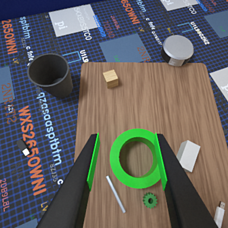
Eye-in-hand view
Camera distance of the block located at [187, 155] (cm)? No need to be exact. 30 centimetres.
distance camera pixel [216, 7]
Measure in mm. 494 millimetres.
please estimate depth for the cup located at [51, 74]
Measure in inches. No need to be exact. 15 inches.
